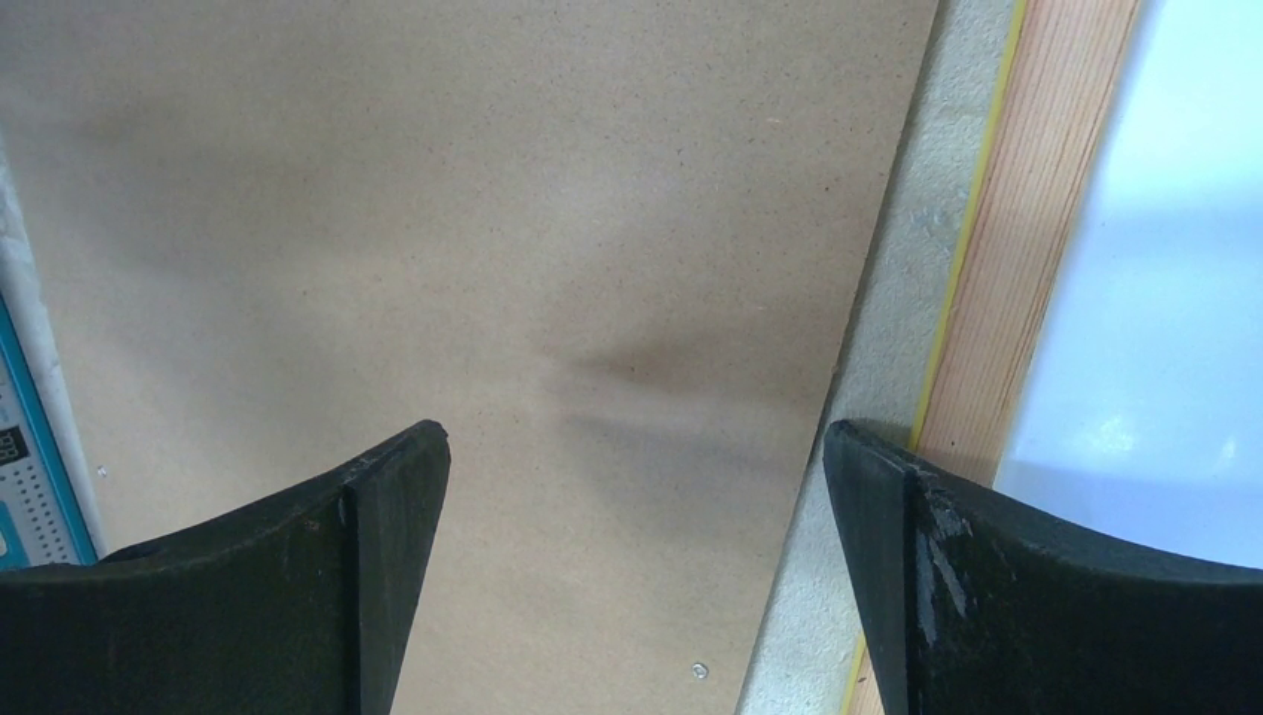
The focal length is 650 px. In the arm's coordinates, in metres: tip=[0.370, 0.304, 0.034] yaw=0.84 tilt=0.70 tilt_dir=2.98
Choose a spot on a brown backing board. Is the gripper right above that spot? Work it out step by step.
Brown backing board: at (493, 216)
Spot straight below the gripper: (667, 406)
Gap right in the picture ≈ -0.047 m
Gap up in the picture ≈ 0.046 m
Picture right, in the arm's axes = (cos(yaw), sin(yaw)) = (cos(0.84), sin(0.84)) = (0.667, 0.745)
Picture up, in the arm's axes = (-sin(yaw), cos(yaw)) = (-0.745, 0.667)
Move = gap right × picture right + gap up × picture up = -0.047 × (0.667, 0.745) + 0.046 × (-0.745, 0.667) = (-0.066, -0.004) m
Goal = tip + move = (0.370, 0.304) + (-0.066, -0.004) = (0.304, 0.300) m
Length of the move = √((-0.066)² + (-0.004)²) = 0.066 m
Lined up (within 0.02 m)? 0.066 ≥ 0.02, so no
